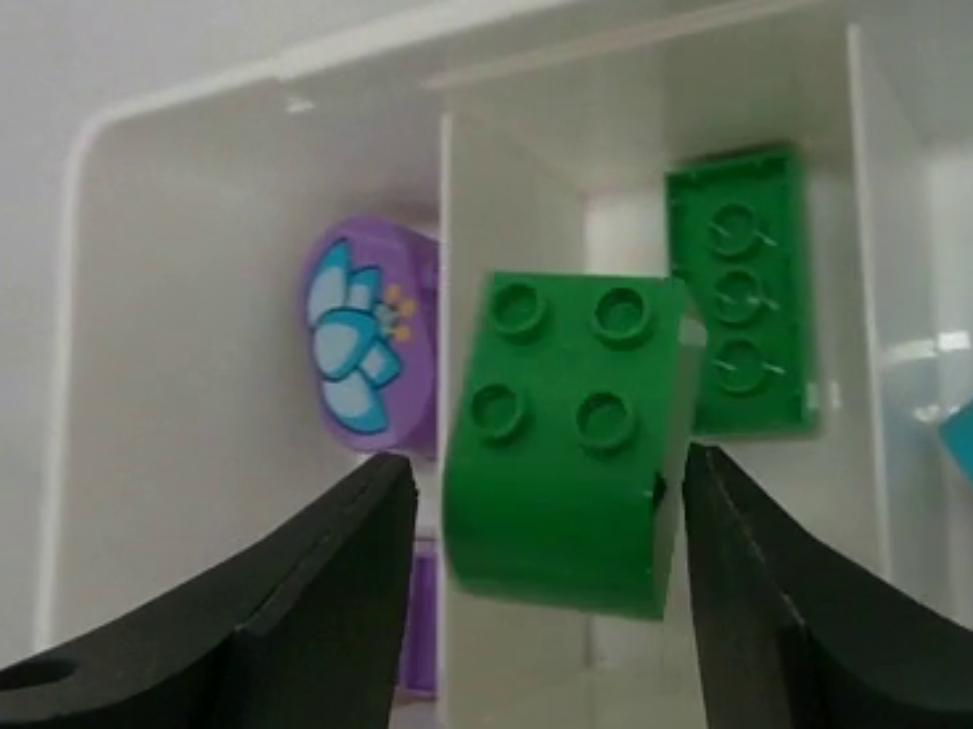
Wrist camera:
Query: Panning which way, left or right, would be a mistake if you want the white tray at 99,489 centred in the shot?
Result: right
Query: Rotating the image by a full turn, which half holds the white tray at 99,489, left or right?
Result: left
